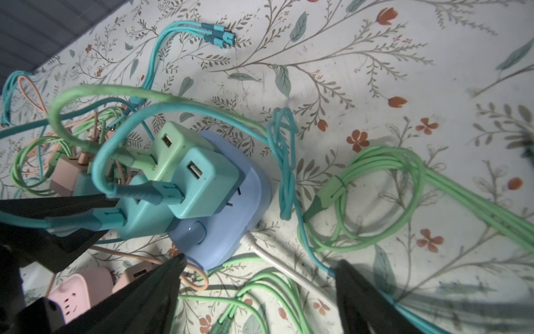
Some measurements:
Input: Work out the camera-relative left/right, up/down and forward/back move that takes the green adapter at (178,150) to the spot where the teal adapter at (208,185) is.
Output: Right by 22 millimeters; down by 21 millimeters; back by 10 millimeters.
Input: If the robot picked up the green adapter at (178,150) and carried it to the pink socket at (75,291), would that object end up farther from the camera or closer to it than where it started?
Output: Farther.
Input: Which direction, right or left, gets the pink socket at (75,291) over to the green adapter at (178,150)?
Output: Right.
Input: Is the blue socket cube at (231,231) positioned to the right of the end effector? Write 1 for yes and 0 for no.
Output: 0
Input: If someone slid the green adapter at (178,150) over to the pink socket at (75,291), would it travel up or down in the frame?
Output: Down.
